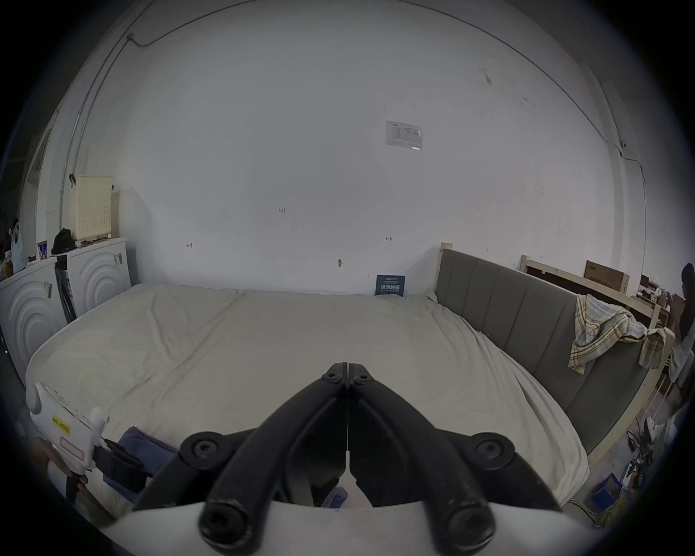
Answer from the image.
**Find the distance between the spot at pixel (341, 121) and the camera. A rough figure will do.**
95 cm

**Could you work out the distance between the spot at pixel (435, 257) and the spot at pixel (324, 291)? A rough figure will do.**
71 cm

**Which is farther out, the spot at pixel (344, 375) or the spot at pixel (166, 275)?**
the spot at pixel (166, 275)

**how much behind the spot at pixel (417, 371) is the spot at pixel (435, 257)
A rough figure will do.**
67 cm

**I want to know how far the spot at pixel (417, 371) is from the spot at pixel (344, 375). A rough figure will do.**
53 cm

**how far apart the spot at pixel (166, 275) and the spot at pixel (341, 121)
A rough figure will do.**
153 cm

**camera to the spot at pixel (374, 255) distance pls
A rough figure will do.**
117 cm

